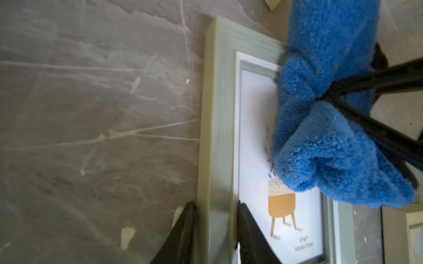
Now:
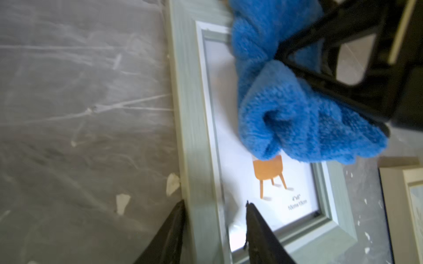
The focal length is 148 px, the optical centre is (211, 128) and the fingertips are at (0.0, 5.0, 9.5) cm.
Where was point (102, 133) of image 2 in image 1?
[112, 162]
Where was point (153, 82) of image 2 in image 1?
[169, 108]
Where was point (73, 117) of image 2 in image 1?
[85, 143]
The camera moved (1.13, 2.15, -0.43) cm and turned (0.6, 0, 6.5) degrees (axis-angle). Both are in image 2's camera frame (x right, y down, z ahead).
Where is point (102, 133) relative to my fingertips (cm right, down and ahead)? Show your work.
Match in image 1: (112, 162)
Lens distortion: small
Without the rotation = (112, 162) rotated by (-0.6, 0, -6.5) degrees = (116, 175)
Shift in y = 175 - 133 = 42 px
Pixels from centre = 175 - 128 = 47 px
Depth = (focal length * move down - pixels from centre * move ahead) / shift = (148 * 2.15 - 47 * (-0.43)) / 42 = (318.2 - (-20.21)) / 42 = 338.41 / 42 = 8.1 cm
Right of the camera = (x - centre x) * depth / focal length = (102 - 211) * 8.1 / 148 = -6.0 cm
Down from the camera = (y - centre y) * depth / focal length = (133 - 128) * 8.1 / 148 = 0.3 cm
From the fingertips = (right, down, depth) - fingertips = (-6.0, 0.3, 8.1) - (0.0, 5.0, 9.5) = (-6.0, -4.7, -1.4) cm
Between the fingers? no
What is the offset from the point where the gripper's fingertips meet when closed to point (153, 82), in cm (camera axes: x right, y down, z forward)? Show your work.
Match in image 1: (169, 108)
Lens distortion: small
Without the rotation = (169, 108) rotated by (-0.6, 0, -6.5) degrees = (167, 114)
Shift in y = 114 - 82 = 32 px
Pixels from centre = 114 - 128 = -14 px
Depth = (focal length * move down - pixels from centre * move ahead) / shift = (148 * 2.15 - (-14) * (-0.43)) / 32 = (318.2 - 6.02) / 32 = 312.18 / 32 = 9.8 cm
Right of the camera ≈ -3.8 cm
Down from the camera ≈ -2.8 cm
From the fingertips = (right, down, depth) - fingertips = (-3.8, -2.8, 9.8) - (0.0, 5.0, 9.5) = (-3.8, -7.8, 0.3) cm
Between the fingers? no
